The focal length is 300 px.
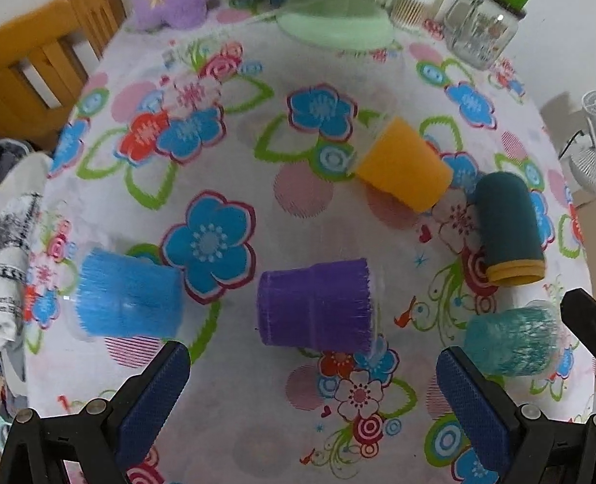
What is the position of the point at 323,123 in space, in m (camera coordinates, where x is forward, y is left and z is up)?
(0.290, -0.025, 0.123)

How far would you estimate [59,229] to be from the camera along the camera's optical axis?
0.236 meters

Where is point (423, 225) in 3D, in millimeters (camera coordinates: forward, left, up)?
(264, -118, 17)

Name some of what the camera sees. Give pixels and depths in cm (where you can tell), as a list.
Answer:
- dark teal cup (507, 226): 22.3 cm
- blue cup (127, 294): 17.2 cm
- purple cup (316, 301): 17.7 cm
- wooden chair (18, 66)
- teal glittery cup (514, 343): 18.1 cm
- flowered table (260, 405): 20.9 cm

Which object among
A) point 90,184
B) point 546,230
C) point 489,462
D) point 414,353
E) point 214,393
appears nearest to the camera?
point 489,462

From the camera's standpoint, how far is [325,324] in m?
0.175

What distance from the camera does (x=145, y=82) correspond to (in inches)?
11.65

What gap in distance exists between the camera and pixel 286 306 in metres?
0.179

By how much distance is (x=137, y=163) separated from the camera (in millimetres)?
263

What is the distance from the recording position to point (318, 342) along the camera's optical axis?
7.12 inches

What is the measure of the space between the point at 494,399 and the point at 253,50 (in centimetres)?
40.5

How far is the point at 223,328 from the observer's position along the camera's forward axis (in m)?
0.226

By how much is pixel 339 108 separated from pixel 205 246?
0.200 metres

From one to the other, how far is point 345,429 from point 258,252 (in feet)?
0.545

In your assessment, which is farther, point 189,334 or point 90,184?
point 90,184

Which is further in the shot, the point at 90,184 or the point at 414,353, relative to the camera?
the point at 90,184

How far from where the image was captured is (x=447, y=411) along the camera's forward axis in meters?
0.214

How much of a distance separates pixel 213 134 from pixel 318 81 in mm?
136
